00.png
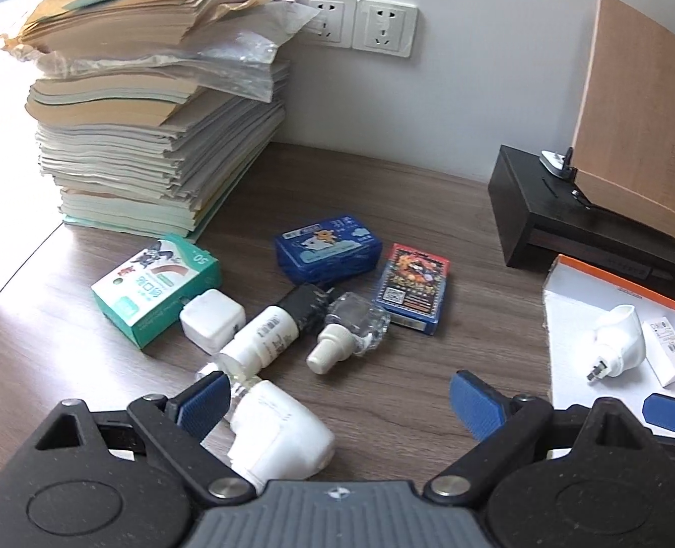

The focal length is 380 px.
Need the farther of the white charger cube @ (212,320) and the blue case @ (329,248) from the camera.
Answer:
blue case
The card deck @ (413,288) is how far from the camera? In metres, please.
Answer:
0.337
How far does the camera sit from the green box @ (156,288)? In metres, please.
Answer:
0.289
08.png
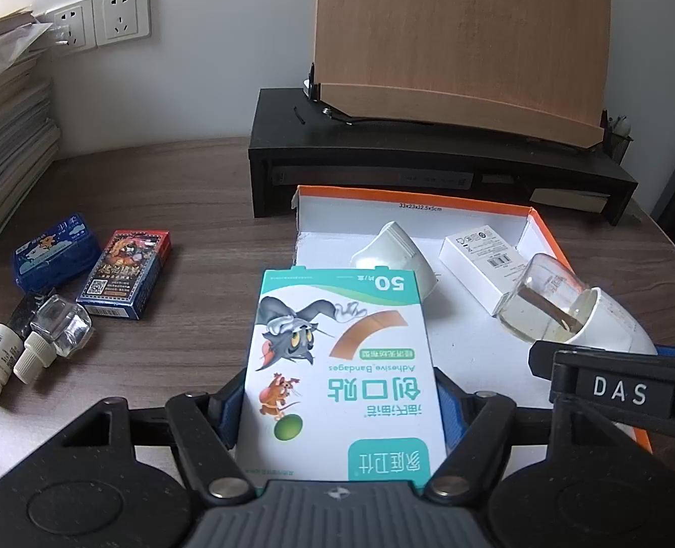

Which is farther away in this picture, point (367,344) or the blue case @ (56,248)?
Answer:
blue case @ (56,248)
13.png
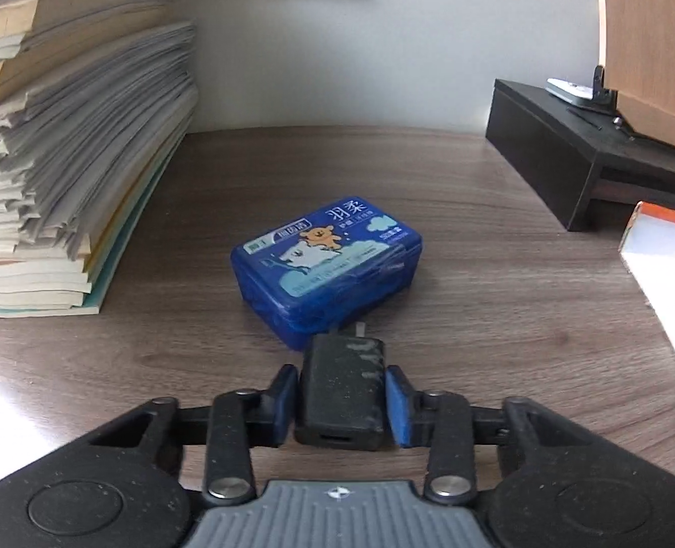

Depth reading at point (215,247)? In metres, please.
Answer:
0.243
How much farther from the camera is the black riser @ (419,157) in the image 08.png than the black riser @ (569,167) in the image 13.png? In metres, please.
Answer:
0.090
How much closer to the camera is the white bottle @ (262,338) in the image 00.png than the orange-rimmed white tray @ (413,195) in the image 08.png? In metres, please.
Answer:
0.063
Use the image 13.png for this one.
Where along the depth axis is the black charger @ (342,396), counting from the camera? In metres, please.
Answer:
0.136
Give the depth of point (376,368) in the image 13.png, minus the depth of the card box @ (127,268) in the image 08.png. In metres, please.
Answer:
-0.134
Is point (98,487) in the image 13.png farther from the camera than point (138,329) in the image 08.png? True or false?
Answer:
false
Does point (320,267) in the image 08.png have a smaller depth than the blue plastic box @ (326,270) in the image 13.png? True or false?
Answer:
false
